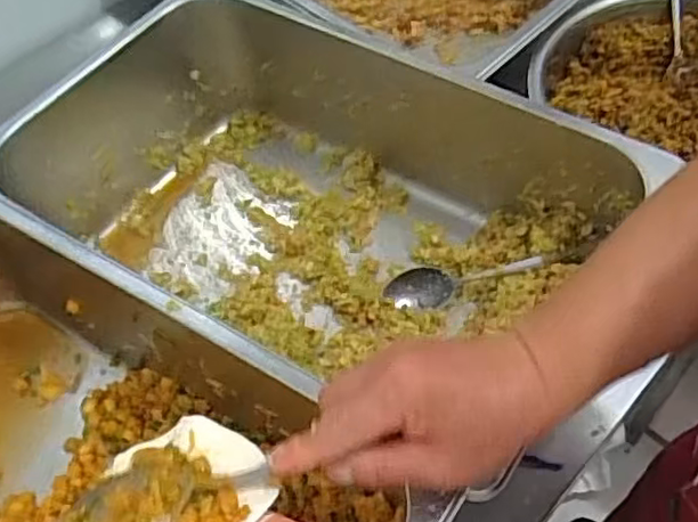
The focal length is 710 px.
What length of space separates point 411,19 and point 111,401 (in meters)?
0.585

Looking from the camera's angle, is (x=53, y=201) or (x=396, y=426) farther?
(x=53, y=201)

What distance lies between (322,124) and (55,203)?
27.3 centimetres

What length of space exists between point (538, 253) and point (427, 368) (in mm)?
325

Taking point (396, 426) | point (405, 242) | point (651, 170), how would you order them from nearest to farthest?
point (396, 426) < point (651, 170) < point (405, 242)

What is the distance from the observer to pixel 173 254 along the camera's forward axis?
0.739 meters

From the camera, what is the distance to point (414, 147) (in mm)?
717

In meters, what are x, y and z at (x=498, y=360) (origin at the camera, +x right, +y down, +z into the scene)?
(0.078, 0.051, 0.356)

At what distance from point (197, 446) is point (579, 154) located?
394 millimetres

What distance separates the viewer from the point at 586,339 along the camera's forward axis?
362 mm

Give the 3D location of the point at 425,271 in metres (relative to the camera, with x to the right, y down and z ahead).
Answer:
(0.074, 0.011, 0.663)

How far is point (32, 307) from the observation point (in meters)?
0.707

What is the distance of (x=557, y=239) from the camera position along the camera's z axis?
24.97 inches

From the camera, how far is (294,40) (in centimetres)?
72.8

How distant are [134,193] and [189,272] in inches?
4.63

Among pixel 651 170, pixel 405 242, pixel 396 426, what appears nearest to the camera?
pixel 396 426

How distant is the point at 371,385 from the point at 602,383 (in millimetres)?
120

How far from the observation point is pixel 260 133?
82.4 centimetres

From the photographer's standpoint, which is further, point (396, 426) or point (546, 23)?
point (546, 23)

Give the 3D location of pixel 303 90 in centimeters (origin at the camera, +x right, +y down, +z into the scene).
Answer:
(-4.2, -17.4, 76.5)

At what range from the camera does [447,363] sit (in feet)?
1.143

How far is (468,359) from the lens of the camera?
1.157ft

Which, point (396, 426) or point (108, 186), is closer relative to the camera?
point (396, 426)
